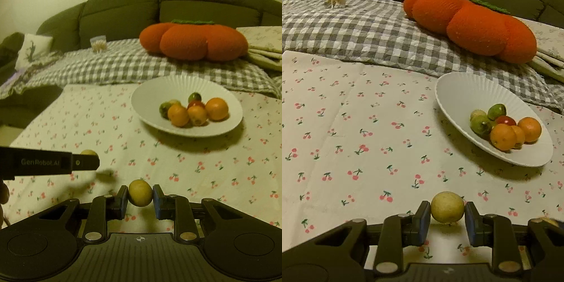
The grey checked blanket at pixel column 353, row 34 is more remote from the camera than the small round yellow fruit at pixel column 447, row 207 by 0.22 meters.
The orange pumpkin-shaped cushion at pixel column 473, row 27 is more remote from the camera than the cherry-print tablecloth at pixel column 338, row 143 by 0.12 meters.
The white ribbed bowl at pixel column 462, row 95 is more remote from the camera than the spot at column 320, row 131 by 0.10 meters.
